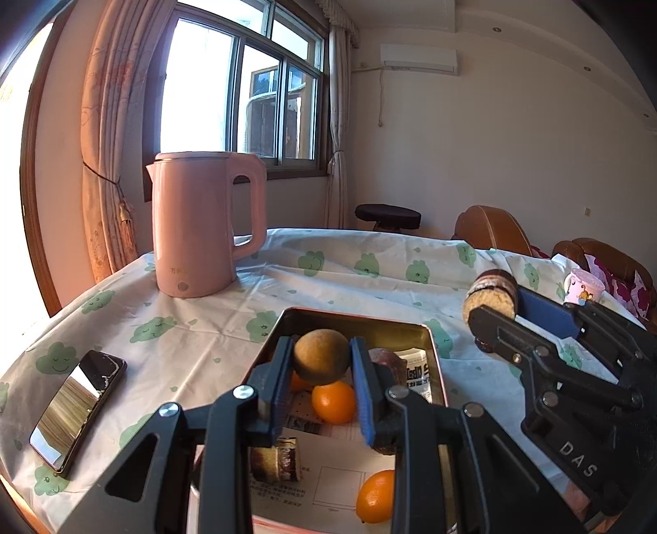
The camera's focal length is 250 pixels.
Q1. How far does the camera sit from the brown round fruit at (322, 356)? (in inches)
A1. 4 in.

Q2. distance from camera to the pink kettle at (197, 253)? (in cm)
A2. 33 cm.

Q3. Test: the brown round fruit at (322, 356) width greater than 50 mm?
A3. No.

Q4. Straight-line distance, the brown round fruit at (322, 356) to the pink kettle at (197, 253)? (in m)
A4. 0.30 m.

